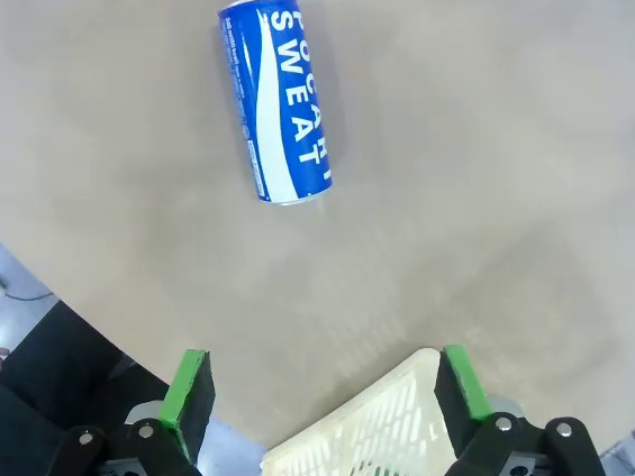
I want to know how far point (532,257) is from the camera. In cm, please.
That's 31.6 cm.

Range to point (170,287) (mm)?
Maybe 346 mm.

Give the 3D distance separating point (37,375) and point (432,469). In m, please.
It's about 0.603 m.

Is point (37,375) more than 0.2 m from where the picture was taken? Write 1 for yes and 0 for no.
1

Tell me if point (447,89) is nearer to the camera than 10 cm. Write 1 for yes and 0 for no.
0

